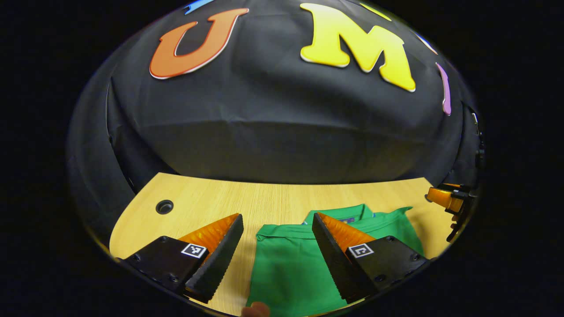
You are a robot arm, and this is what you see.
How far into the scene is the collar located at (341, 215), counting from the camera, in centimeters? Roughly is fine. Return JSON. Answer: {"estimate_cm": 27}
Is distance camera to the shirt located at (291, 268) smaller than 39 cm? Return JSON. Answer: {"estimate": true}
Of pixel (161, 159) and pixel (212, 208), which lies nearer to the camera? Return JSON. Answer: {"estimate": "pixel (212, 208)"}
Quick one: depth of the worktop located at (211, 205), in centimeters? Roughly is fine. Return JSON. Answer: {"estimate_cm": 28}
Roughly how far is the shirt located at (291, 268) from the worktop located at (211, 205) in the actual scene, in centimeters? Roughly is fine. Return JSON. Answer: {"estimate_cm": 22}
